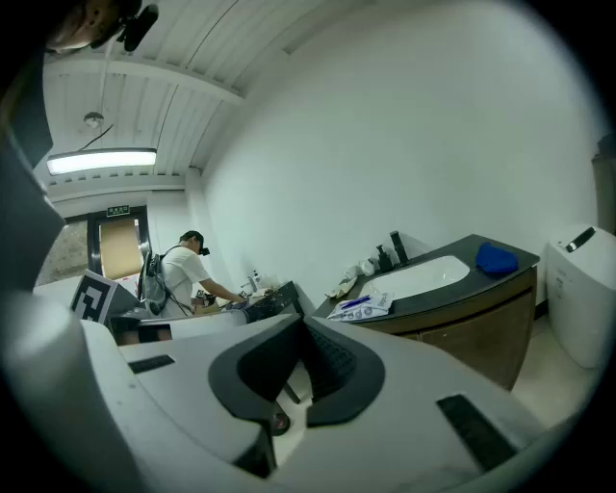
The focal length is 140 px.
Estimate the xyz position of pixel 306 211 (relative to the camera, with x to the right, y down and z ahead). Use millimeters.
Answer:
(-7, -232, 983)

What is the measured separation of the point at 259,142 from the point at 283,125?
0.951ft

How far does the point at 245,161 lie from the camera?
123.3 centimetres

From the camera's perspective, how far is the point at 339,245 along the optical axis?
35.51 inches

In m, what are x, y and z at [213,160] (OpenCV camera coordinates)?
(-1.257, -1.132, 1.577)

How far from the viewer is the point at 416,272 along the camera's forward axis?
23.73 inches

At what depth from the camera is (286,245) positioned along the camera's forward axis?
1128mm

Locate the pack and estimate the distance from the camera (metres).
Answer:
[361,306], 0.417 metres

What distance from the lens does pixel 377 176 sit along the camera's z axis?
71.1 cm

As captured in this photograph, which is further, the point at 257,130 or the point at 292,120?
the point at 257,130

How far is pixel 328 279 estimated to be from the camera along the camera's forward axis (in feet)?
3.238

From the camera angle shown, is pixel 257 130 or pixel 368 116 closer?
pixel 368 116

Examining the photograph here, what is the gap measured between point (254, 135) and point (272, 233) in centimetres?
95.7

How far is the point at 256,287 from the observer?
1.287 meters

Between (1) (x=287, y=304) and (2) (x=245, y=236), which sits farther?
(2) (x=245, y=236)

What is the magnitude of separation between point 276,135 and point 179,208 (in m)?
1.886

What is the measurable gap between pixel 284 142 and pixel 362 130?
587mm

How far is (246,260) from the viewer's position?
57.10 inches
